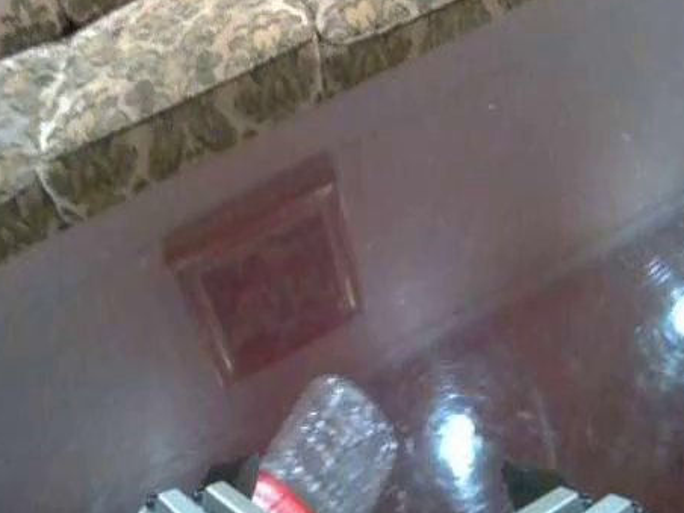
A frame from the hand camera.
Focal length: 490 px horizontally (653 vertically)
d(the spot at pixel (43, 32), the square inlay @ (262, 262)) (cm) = 124.5
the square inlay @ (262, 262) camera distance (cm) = 49.5
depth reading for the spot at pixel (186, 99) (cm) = 96.5
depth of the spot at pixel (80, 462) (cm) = 39.2
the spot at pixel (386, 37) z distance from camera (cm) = 102.8
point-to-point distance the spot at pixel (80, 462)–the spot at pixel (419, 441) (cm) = 27.4
